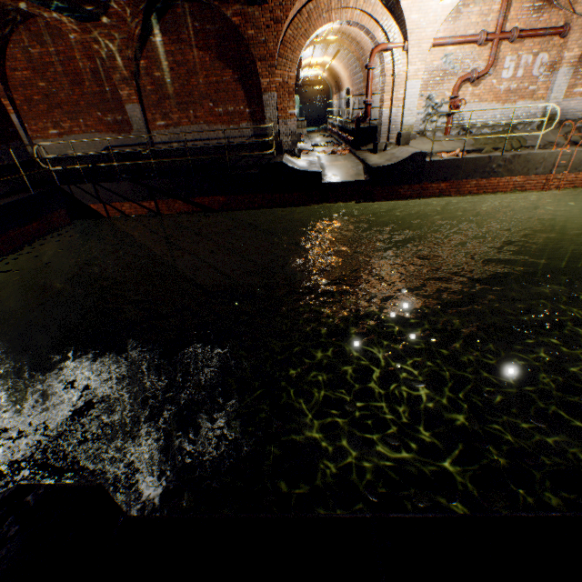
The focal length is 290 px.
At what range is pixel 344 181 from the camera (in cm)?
994

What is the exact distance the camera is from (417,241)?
10.9 meters

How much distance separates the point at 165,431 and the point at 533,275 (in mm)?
13976

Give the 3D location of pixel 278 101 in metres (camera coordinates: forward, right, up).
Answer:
(10.47, -0.44, 6.82)

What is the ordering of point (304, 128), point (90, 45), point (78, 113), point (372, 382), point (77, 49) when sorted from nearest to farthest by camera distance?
1. point (372, 382)
2. point (90, 45)
3. point (77, 49)
4. point (78, 113)
5. point (304, 128)

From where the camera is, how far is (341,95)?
24797mm

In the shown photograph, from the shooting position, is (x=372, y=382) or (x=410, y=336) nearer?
(x=372, y=382)

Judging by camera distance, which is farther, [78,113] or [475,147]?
[78,113]

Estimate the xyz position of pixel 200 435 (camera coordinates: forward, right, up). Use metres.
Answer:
(7.62, -2.37, -3.77)

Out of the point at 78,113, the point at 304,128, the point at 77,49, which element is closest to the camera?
the point at 77,49

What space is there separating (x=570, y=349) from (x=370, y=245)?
23.1ft

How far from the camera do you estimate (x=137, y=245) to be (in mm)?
11234

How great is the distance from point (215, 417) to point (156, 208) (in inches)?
292

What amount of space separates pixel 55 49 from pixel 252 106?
6.82 metres

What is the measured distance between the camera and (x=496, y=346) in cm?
945

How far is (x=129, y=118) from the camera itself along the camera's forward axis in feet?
35.9

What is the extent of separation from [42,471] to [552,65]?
19.1m

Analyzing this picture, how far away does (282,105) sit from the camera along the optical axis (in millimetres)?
10523

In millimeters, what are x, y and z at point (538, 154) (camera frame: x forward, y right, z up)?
(9211, 7844, 4332)

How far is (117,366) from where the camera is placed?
9.54 metres

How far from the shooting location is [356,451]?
22.8 feet

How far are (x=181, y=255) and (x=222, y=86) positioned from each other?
6270 mm

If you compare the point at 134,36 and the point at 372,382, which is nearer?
the point at 372,382
